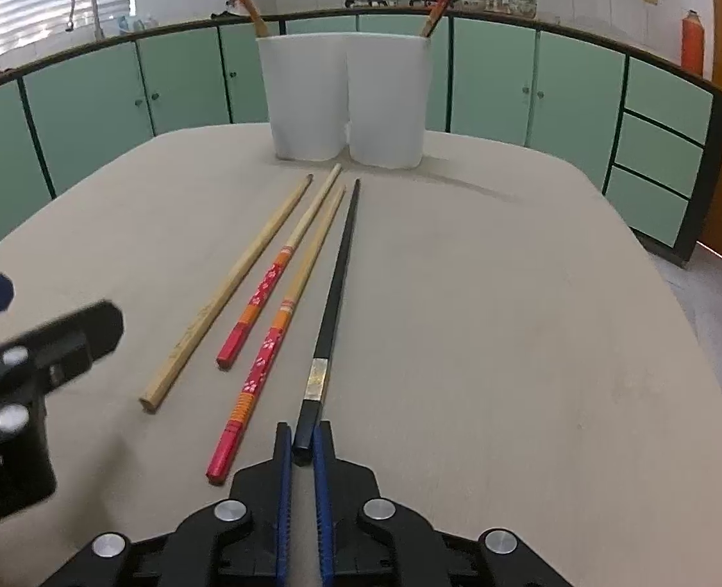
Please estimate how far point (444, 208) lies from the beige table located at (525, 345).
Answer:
Around 5.4 in
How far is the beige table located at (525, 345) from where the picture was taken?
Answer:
Around 6.5 in
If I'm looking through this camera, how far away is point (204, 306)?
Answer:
Around 6.9 in
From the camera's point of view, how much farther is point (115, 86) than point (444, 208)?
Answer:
Around 34.7 in
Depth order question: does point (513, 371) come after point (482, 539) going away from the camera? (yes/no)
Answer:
Yes
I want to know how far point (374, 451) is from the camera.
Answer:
Around 4.8 in
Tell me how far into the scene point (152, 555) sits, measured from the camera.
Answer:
Around 2.3 in
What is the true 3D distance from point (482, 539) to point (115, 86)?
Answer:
Around 66.5 in
